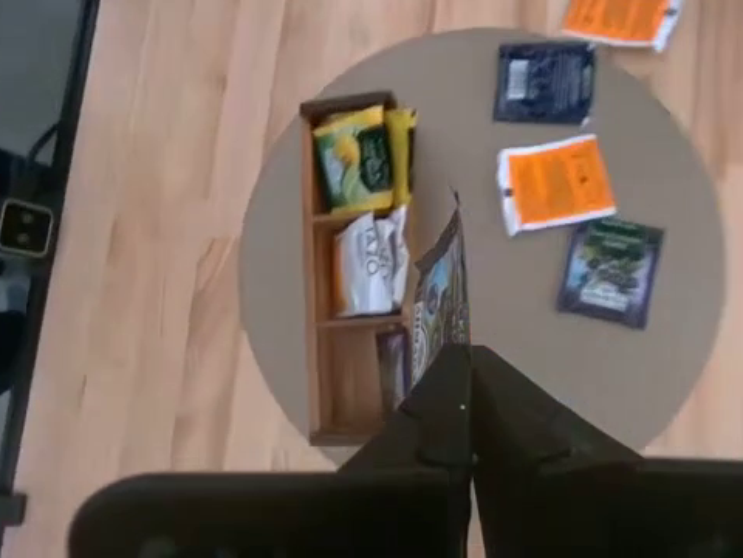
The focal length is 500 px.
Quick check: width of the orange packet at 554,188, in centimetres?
Approx. 8 cm.

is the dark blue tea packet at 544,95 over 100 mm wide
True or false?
False.

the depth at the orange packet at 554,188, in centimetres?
Approx. 38 cm.

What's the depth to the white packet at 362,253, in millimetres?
Approx. 343 mm.

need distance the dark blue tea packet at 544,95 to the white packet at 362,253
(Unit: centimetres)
Approx. 19 cm.

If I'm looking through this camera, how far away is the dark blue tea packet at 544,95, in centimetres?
Approx. 39 cm.

